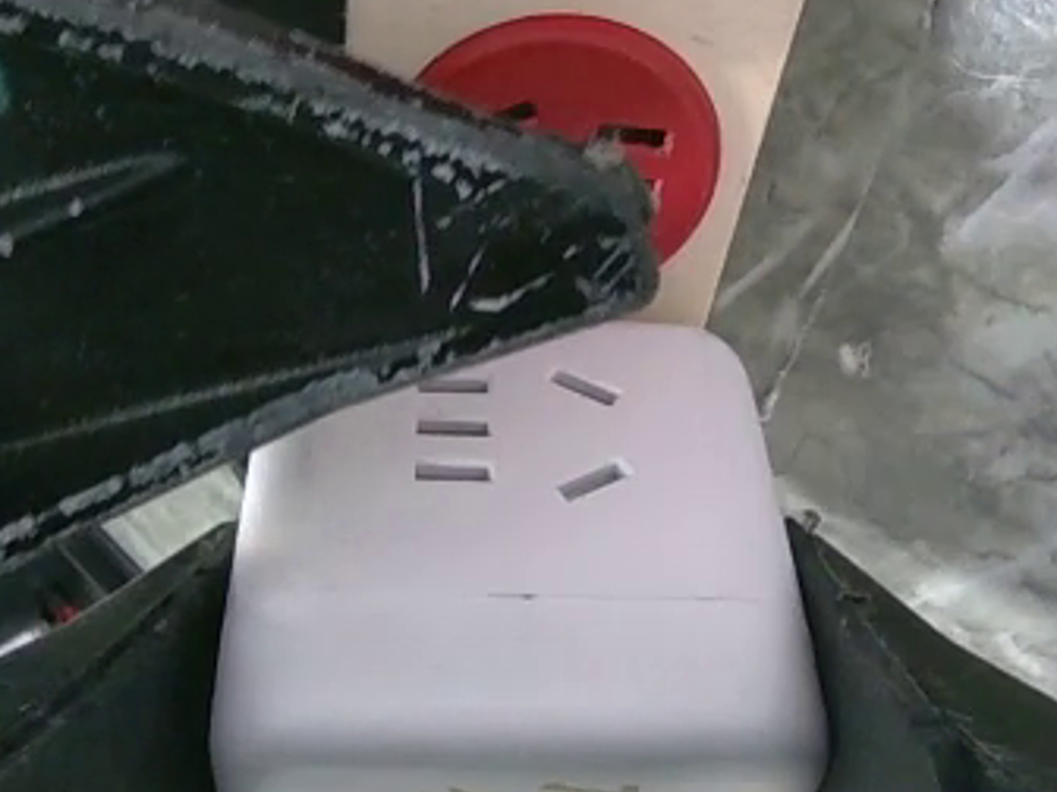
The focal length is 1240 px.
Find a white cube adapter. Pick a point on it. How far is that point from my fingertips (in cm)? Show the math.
Where the fingertips would meet: pixel (517, 553), depth ~ 14.9 cm
White cube adapter: pixel (520, 727), depth ~ 10.9 cm
Ahead = object depth - fingertip depth = 10.9 - 14.9 = -4.0 cm
Right of the fingertips ~ 0.2 cm
Down from the fingertips ~ 1.0 cm
Distance = sqrt(ahead**2 + right**2 + down**2) = sqrt((-4.0)**2 + 0.2**2 + 1.0**2) = 4.1 cm
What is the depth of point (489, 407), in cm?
13.2
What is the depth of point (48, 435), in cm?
9.8
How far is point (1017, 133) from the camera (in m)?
0.142
